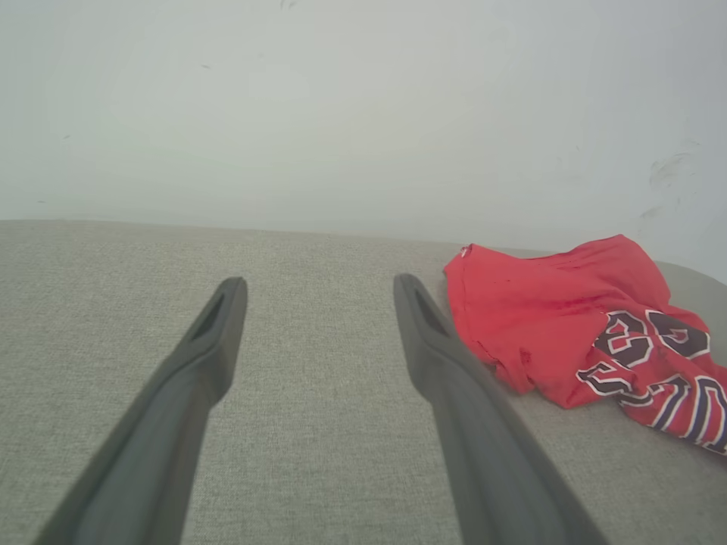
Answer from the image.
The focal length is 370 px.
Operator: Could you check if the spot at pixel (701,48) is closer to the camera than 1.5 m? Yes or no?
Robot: yes
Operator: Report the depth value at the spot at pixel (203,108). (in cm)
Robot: That's 52.0 cm.
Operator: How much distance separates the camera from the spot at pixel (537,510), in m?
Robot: It's 0.052 m away.
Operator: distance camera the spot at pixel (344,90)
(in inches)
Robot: Estimated at 21.4 in.
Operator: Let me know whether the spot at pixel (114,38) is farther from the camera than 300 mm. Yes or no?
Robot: yes
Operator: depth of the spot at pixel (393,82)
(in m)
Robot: Estimated at 0.552 m.
